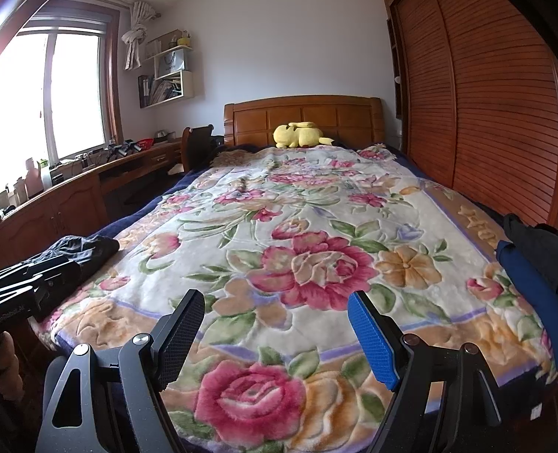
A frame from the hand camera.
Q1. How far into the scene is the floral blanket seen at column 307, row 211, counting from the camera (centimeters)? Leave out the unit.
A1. 73.0

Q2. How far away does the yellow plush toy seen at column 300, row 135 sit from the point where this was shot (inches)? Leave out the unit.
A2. 65.1

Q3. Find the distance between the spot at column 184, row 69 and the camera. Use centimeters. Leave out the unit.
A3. 167.5

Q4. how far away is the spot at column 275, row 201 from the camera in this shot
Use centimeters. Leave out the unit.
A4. 85.9

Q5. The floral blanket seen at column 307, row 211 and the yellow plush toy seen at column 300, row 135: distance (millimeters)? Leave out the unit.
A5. 1130

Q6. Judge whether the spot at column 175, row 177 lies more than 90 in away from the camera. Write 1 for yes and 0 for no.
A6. 0

